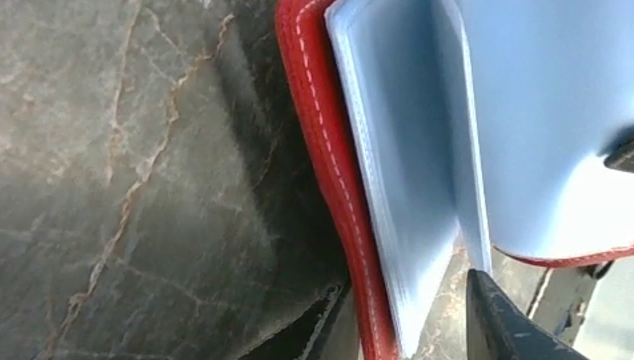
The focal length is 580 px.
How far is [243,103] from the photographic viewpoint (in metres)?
0.121

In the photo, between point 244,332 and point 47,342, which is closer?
point 47,342

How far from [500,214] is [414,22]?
6.4 cm

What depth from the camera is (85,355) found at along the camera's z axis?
0.104 metres

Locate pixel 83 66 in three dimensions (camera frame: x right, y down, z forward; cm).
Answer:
(-3.5, -1.7, 9.6)

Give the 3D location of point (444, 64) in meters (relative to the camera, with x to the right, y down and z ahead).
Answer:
(0.031, -0.028, 0.137)

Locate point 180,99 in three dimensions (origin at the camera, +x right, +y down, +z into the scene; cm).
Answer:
(-2.4, -1.4, 11.0)

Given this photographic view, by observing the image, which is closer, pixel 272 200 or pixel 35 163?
pixel 35 163

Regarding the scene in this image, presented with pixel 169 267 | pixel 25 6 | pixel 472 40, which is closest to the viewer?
pixel 25 6

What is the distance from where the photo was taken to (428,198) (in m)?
0.144

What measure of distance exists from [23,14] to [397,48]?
0.068m

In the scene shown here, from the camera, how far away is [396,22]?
0.123 m

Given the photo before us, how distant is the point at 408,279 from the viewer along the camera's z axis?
5.57 inches

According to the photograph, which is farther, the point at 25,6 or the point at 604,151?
the point at 604,151

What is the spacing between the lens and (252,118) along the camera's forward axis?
0.123 metres

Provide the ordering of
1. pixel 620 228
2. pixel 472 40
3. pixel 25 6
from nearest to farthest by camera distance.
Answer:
1. pixel 25 6
2. pixel 472 40
3. pixel 620 228

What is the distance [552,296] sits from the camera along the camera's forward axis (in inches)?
13.03

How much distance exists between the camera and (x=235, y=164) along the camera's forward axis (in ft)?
0.401

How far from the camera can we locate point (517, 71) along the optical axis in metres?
0.135

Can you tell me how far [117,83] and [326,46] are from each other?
0.121ft

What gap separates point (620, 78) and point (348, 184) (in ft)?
0.229

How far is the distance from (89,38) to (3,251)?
34 mm

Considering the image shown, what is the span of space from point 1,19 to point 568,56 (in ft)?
0.356
